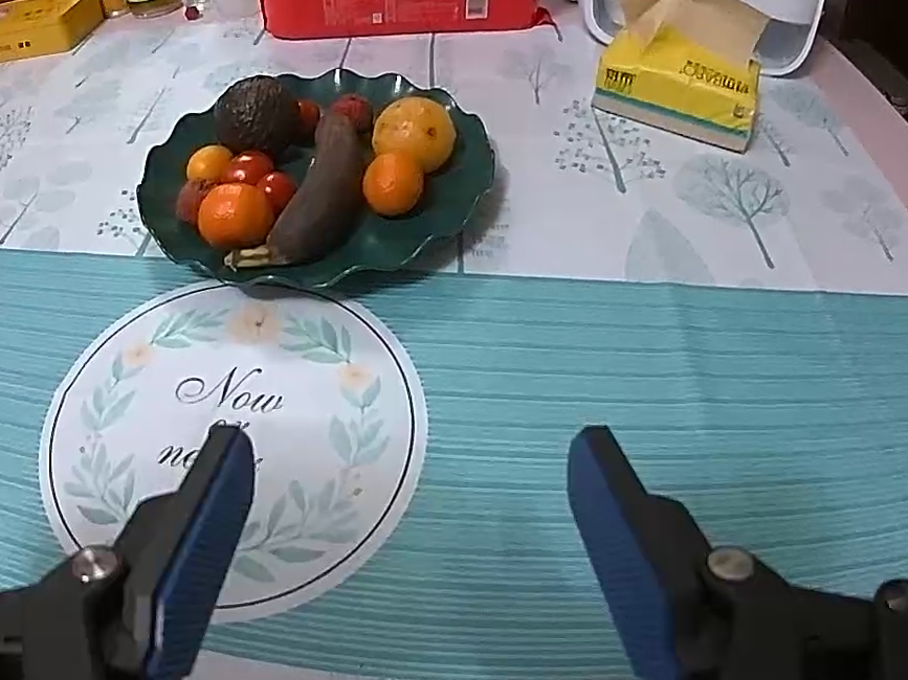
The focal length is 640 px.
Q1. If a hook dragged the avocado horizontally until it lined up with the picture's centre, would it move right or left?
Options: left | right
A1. right

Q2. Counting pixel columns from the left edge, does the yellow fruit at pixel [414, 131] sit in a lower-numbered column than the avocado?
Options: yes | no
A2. no

